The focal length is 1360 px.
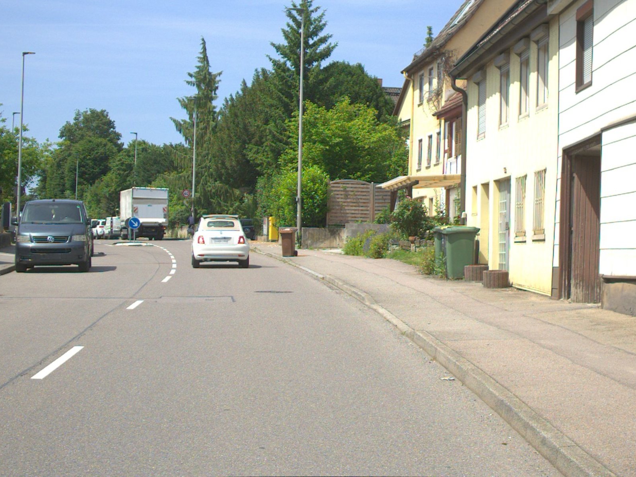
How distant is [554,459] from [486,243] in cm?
1963

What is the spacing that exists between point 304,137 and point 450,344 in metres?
49.1

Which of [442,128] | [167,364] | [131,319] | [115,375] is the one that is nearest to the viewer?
[115,375]

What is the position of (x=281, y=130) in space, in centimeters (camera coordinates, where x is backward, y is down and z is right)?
(-7083, -560, -192)

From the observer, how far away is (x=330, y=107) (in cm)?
6310

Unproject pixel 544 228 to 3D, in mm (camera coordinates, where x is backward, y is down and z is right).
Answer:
(-23615, -169, 3928)

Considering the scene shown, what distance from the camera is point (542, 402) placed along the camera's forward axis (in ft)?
33.3

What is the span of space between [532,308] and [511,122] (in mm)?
7854

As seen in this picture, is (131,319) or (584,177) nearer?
(131,319)

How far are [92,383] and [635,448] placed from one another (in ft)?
18.0

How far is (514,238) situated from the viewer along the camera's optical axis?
88.4ft

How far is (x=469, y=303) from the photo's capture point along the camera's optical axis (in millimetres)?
21367

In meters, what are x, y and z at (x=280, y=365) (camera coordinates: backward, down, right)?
(-13.73, 1.27, -0.38)

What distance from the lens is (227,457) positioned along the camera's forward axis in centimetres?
852

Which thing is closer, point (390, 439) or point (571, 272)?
point (390, 439)

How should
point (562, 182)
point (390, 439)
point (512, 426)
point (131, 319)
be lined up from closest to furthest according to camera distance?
point (390, 439) < point (512, 426) < point (131, 319) < point (562, 182)

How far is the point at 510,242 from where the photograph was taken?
27.0 meters

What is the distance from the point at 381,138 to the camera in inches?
2412

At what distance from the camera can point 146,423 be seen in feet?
32.0

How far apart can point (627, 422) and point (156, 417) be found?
342 centimetres

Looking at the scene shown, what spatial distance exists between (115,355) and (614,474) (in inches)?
310

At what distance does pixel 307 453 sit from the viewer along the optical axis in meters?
8.74

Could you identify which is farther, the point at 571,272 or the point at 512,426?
the point at 571,272
